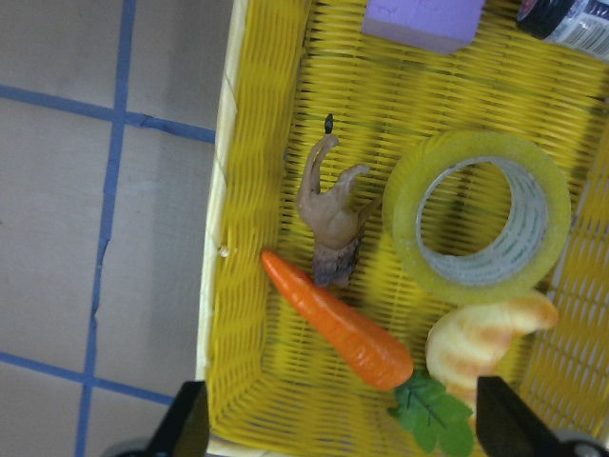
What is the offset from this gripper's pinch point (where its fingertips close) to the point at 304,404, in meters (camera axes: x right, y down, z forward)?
(-0.013, 0.080, 0.189)

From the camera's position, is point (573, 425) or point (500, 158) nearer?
point (500, 158)

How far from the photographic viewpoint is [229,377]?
0.32 m

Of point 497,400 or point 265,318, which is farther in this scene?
point 265,318

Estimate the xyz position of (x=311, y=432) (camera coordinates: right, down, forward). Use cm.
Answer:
(0.4, 15.0, 32.7)

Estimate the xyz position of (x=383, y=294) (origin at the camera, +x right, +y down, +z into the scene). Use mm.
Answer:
(60, 50, 344)

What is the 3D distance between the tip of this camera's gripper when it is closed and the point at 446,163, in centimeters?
16.3

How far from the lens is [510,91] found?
302mm

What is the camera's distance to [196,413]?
13.0 centimetres

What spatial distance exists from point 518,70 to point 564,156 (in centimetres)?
6.8

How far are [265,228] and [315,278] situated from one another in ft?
0.17

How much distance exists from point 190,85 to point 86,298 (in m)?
0.20

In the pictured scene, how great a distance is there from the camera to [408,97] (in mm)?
308

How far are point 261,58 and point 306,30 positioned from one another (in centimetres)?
5.1

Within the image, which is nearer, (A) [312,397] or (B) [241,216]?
(B) [241,216]

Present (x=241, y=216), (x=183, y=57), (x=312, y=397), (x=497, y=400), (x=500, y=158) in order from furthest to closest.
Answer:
1. (x=312, y=397)
2. (x=183, y=57)
3. (x=241, y=216)
4. (x=500, y=158)
5. (x=497, y=400)

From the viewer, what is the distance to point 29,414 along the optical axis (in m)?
0.41

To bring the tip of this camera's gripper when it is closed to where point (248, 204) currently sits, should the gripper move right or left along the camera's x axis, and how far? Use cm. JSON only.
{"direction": "left", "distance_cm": 5.1}

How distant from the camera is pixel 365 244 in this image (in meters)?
0.34

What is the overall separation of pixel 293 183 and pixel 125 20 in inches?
6.65

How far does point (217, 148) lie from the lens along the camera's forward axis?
26.6cm

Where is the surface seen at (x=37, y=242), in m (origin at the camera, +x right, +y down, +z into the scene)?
(-0.225, 0.010, 0.369)

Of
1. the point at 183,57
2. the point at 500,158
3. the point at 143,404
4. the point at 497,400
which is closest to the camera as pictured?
the point at 497,400

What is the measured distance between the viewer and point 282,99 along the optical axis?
0.30m

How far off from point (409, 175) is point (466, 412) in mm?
168

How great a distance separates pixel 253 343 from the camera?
340 mm

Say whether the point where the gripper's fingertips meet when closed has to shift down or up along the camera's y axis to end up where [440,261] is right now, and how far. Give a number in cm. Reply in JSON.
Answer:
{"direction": "up", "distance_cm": 3.6}
